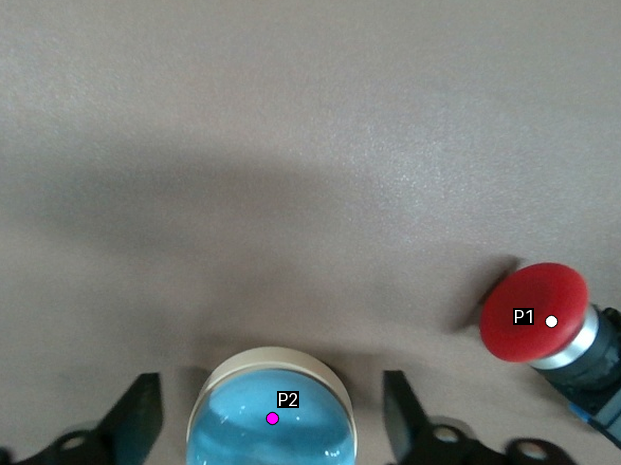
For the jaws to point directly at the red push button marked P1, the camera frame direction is up.
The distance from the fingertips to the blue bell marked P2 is 36 mm.
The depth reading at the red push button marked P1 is 127 mm.
